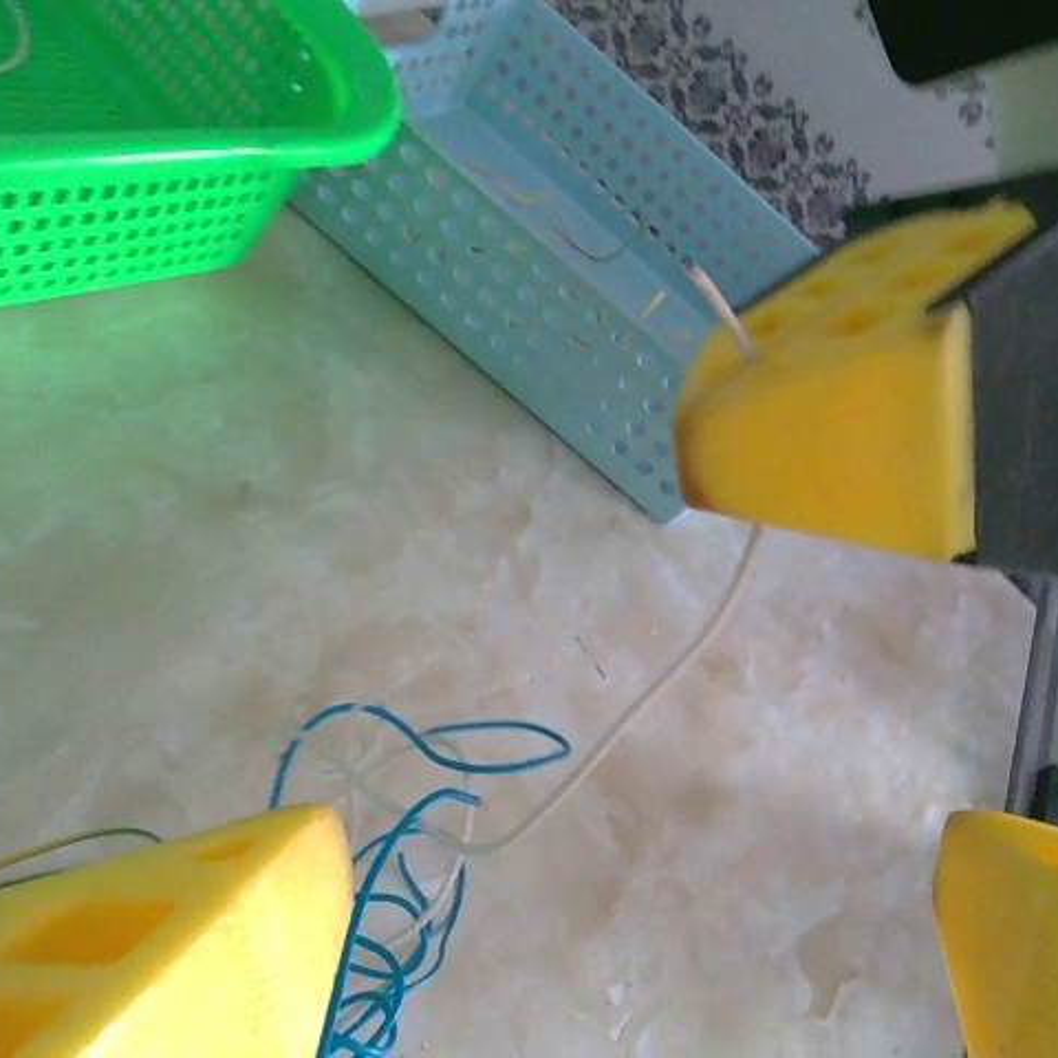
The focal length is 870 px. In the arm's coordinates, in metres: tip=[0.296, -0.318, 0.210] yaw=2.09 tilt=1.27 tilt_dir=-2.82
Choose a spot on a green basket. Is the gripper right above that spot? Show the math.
Green basket: pixel (128, 137)
Spot straight below the gripper: below the image
Error right in the image ≈ -0.120 m
Error up in the image ≈ 0.208 m
Image right, in the arm's axes = (cos(yaw), sin(yaw)) = (cos(2.09), sin(2.09)) = (-0.496, 0.868)
Image up, in the arm's axes = (-sin(yaw), cos(yaw)) = (-0.868, -0.496)
Move = error right * image right + error up * image up = -0.120 * (-0.496, 0.868) + 0.208 * (-0.868, -0.496) = (-0.121, -0.207) m
Target = tip + move = (0.296, -0.318) + (-0.121, -0.207) = (0.175, -0.525) m
Distance to move = sqrt((-0.121)^2 + (-0.207)^2) = 0.240 m
Lined up (within 0.02 m)? 0.240 >= 0.02, so no
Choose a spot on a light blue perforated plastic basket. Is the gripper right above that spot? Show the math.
Light blue perforated plastic basket: pixel (549, 265)
Spot straight below the gripper: below the image
Error right in the image ≈ 0.018 m
Error up in the image ≈ 0.296 m
Image right, in the arm's axes = (cos(yaw), sin(yaw)) = (cos(2.09), sin(2.09)) = (-0.496, 0.868)
Image up, in the arm's axes = (-sin(yaw), cos(yaw)) = (-0.868, -0.496)
Move = error right * image right + error up * image up = 0.018 * (-0.496, 0.868) + 0.296 * (-0.868, -0.496) = (-0.266, -0.131) m
Target = tip + move = (0.296, -0.318) + (-0.266, -0.131) = (0.030, -0.449) m
Distance to move = sqrt((-0.266)^2 + (-0.131)^2) = 0.297 m
Lined up (within 0.02 m)? 0.297 >= 0.02, so no
